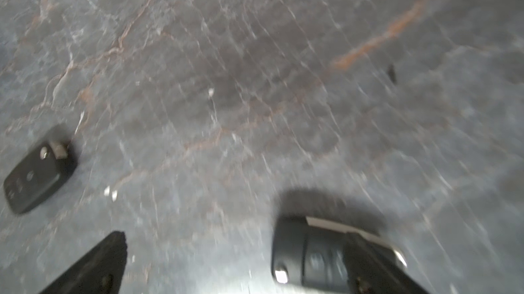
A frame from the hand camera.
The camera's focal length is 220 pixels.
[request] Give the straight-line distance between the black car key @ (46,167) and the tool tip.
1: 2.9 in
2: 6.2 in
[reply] 2
